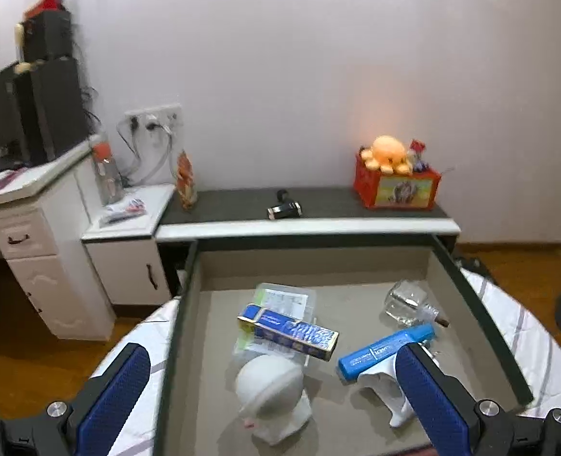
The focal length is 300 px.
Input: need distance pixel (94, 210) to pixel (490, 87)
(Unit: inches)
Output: 74.9 in
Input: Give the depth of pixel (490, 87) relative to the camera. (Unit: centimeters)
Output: 108.8 cm
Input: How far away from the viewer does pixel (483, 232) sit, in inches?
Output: 60.9 in
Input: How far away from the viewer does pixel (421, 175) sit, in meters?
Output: 1.098 m
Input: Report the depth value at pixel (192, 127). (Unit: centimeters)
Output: 114.2 cm
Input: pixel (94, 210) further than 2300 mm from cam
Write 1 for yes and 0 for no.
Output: 0
